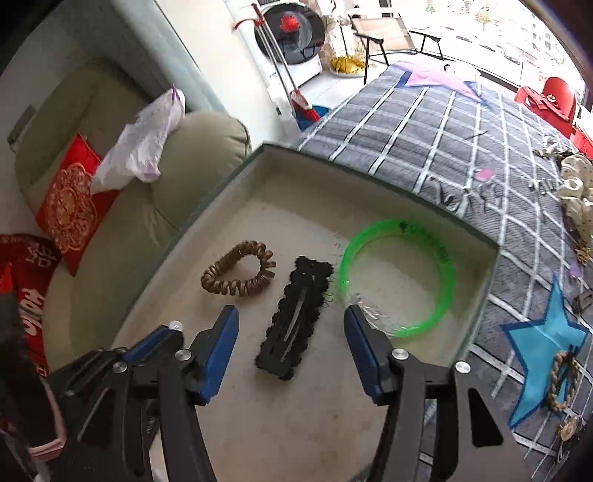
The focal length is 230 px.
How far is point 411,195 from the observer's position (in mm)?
129

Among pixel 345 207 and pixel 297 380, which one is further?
pixel 345 207

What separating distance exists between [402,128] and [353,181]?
122 millimetres

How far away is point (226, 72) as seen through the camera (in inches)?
26.38

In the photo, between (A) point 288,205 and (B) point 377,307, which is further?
(A) point 288,205

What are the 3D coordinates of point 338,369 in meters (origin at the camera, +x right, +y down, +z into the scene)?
(0.030, 0.072, 0.126)

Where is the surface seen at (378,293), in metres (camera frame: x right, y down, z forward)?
(0.057, 0.026, 0.138)

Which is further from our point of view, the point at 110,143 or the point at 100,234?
the point at 110,143

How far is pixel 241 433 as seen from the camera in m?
0.122

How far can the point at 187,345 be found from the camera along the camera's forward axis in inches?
6.41

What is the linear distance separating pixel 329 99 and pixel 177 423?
1579 millimetres

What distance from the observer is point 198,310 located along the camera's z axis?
17.3 cm

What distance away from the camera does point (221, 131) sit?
0.390 m

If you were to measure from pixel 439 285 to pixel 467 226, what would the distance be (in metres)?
0.043

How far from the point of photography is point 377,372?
0.069 metres

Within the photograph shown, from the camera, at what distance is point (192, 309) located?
0.175 meters

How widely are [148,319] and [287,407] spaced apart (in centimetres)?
14.7
